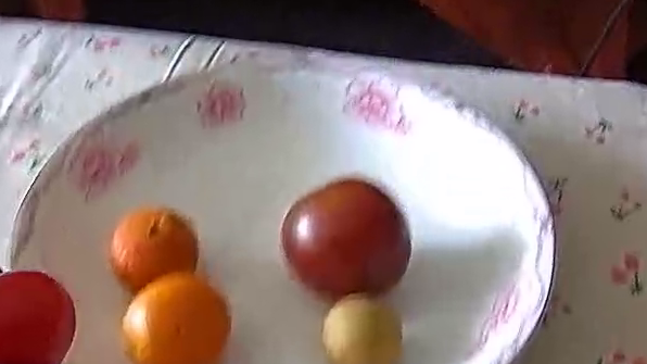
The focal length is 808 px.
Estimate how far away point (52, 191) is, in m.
0.278
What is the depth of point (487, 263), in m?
0.258
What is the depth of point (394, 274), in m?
0.247
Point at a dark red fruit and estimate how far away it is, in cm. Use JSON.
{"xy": [347, 234], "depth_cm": 24.4}
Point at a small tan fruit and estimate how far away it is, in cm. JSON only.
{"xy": [363, 333], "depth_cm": 23.2}
